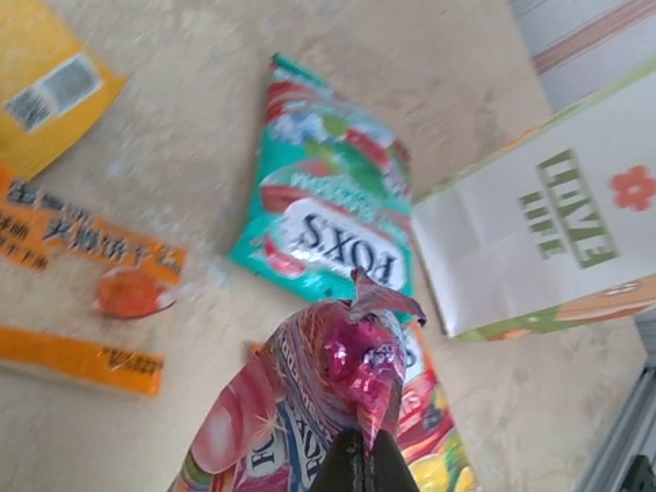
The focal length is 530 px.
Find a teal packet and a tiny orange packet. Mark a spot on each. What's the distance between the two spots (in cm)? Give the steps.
Teal packet: pixel (328, 215), depth ≈ 30.9 cm
Tiny orange packet: pixel (135, 294), depth ≈ 24.0 cm
Offset across the image ≈ 9.5 cm
Depth offset = 30.9 - 24.0 = 6.9 cm
Distance = √(offset across the image² + depth offset²) = √(9.5² + 6.9²) = 11.7 cm
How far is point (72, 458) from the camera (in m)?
0.22
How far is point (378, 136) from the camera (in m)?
0.37
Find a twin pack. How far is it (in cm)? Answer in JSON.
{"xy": [42, 291], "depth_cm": 21.2}
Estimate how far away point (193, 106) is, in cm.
30.8
